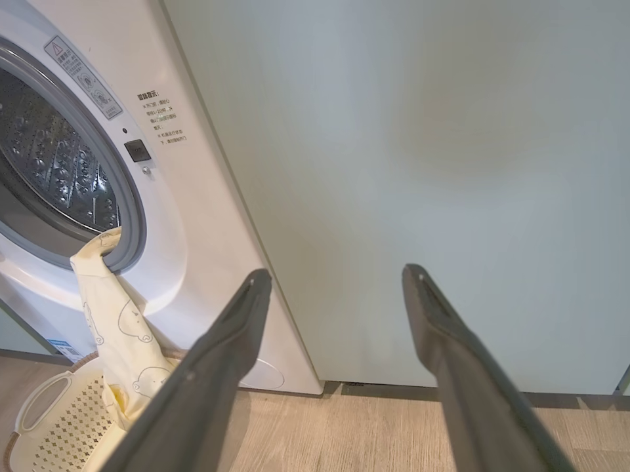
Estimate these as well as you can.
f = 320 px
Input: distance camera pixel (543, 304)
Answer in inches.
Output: I'd say 12.7 in.
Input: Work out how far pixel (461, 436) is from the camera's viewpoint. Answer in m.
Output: The camera is 0.065 m from pixel (461, 436).
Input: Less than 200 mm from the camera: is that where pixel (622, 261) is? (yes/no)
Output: No
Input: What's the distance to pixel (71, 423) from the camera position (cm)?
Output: I'd estimate 58.9 cm.
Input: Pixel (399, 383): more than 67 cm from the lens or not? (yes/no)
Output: No
